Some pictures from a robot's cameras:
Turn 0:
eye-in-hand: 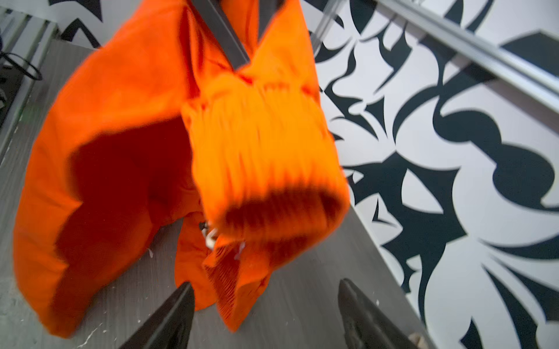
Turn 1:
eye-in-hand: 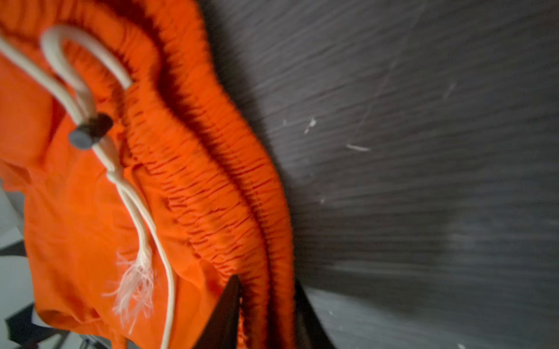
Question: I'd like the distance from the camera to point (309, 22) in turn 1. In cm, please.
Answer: 6.0 cm

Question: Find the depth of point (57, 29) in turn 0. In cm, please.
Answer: 48.7 cm

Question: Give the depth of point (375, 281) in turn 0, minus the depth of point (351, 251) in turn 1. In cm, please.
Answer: 36.9 cm

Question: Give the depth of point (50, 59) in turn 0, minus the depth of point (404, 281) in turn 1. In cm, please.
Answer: 34.8 cm

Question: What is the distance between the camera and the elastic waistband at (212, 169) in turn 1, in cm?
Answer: 8.5 cm

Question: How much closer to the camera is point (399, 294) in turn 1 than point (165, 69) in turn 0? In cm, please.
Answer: 3.9 cm

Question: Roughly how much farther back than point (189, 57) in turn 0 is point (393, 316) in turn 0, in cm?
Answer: 29.8 cm

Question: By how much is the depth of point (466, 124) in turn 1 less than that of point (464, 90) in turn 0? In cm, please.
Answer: 36.7 cm

